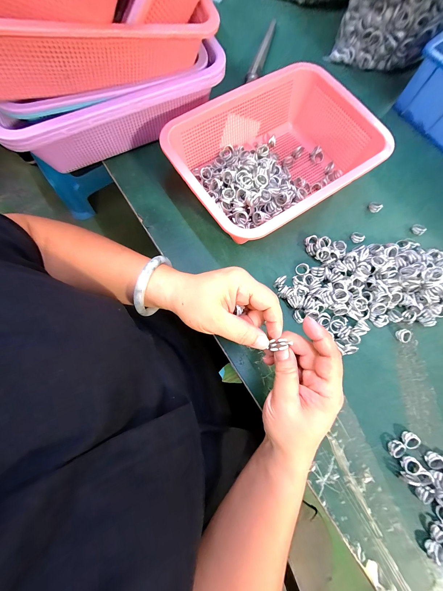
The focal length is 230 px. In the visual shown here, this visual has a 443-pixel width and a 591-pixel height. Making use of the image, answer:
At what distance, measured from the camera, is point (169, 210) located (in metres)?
0.345

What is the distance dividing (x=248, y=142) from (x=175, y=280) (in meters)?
0.297

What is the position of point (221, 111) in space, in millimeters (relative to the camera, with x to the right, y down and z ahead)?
(0, -252, 316)

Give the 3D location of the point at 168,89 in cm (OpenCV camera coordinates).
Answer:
(-6.6, -25.7, 28.6)

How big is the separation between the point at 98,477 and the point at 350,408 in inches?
10.73

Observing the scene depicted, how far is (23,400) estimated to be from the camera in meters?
0.137

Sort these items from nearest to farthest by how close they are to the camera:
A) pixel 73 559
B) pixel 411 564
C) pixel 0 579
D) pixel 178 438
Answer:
pixel 0 579, pixel 73 559, pixel 178 438, pixel 411 564

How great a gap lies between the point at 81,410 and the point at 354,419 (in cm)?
29.3

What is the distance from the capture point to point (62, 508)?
131 millimetres

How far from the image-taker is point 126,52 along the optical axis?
0.829 feet

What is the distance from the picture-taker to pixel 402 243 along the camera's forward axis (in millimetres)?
342

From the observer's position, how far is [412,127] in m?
0.416

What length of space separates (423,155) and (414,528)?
0.536m

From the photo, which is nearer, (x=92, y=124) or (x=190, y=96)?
(x=92, y=124)

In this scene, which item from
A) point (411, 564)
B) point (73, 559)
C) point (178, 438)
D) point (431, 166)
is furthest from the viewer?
point (431, 166)

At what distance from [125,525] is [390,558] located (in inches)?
11.42

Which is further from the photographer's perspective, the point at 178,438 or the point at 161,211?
the point at 161,211

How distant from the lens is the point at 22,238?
0.750 feet

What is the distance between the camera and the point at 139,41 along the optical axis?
244 millimetres

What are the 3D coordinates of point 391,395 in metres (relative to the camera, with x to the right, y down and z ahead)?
(0.212, 0.124, 0.287)

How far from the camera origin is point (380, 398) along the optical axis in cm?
28.5

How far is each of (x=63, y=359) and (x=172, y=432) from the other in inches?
4.33
